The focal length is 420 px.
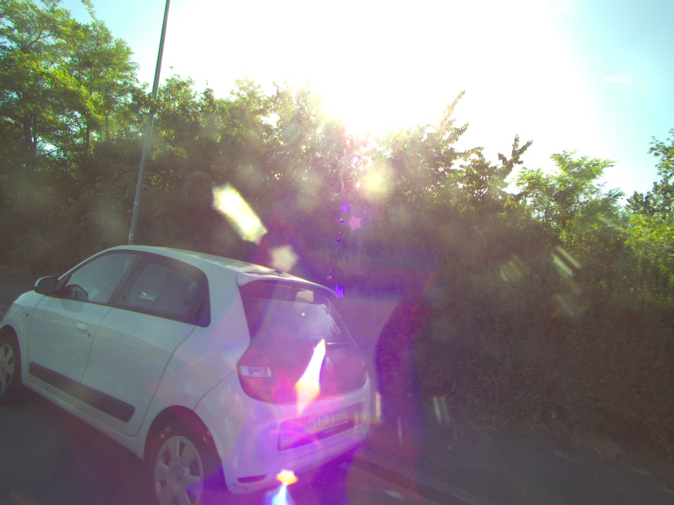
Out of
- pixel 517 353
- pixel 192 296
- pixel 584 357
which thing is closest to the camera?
pixel 192 296

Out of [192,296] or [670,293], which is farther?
[670,293]

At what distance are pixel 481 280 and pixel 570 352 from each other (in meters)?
1.32

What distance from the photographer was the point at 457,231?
26.0 feet

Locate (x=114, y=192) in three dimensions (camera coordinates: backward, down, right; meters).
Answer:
(-11.77, -1.62, -6.31)

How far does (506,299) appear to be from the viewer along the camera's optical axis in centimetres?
512

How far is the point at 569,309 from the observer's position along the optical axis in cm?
481

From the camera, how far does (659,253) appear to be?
5954 mm

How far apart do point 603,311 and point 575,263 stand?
1.78 metres

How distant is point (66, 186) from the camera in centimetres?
1367

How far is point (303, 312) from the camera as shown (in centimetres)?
301

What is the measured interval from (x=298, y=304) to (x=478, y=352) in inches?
117

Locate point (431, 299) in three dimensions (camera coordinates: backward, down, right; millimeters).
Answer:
(-5426, 585, 1232)

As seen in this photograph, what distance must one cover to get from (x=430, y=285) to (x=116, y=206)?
9.70 meters

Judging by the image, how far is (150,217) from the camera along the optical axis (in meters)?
11.3

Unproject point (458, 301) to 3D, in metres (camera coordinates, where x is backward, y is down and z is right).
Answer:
(-5.37, 0.61, 1.57)

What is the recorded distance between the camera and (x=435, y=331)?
545 centimetres

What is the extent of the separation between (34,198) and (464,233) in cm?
1348

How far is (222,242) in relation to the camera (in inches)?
330

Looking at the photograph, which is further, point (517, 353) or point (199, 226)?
point (199, 226)

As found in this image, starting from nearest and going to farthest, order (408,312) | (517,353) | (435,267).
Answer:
1. (517,353)
2. (408,312)
3. (435,267)

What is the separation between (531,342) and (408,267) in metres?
1.97

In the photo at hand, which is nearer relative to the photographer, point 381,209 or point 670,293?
point 670,293
